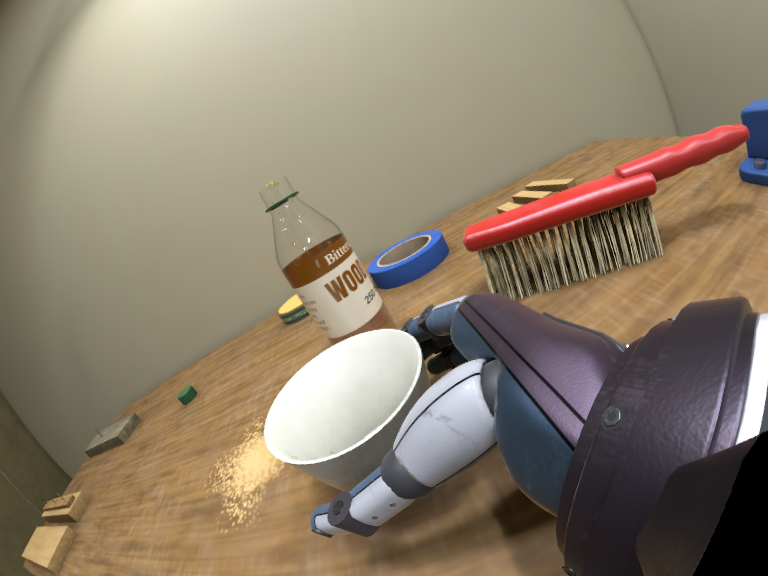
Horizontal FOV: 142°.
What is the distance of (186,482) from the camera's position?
212 millimetres

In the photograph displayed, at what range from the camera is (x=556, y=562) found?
0.07 metres

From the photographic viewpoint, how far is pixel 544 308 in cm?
20.2

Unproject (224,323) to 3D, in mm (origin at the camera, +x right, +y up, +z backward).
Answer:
(-340, -76, -600)

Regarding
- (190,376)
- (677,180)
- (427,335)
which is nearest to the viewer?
(427,335)

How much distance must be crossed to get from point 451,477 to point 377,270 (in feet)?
1.08

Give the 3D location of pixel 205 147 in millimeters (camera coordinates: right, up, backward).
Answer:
(-344, 270, -487)

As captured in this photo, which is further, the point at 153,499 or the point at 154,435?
the point at 154,435

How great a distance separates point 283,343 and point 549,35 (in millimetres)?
850

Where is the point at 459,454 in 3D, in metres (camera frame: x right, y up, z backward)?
(0.019, -0.042, -0.069)

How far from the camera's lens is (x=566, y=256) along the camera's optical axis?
0.22 metres

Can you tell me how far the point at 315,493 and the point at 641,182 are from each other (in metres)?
0.30

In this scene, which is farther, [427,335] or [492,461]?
[427,335]

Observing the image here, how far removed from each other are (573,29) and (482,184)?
0.52m

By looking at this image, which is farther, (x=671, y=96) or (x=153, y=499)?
(x=671, y=96)

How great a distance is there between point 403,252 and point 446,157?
0.24 metres

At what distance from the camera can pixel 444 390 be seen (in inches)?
2.98

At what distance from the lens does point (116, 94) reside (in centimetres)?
40.4

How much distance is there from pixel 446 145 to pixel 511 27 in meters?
0.35

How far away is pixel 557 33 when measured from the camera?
477mm

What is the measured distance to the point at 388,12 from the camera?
44.4 cm

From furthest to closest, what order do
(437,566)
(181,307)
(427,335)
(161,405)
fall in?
1. (181,307)
2. (161,405)
3. (427,335)
4. (437,566)

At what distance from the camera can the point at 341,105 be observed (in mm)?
500
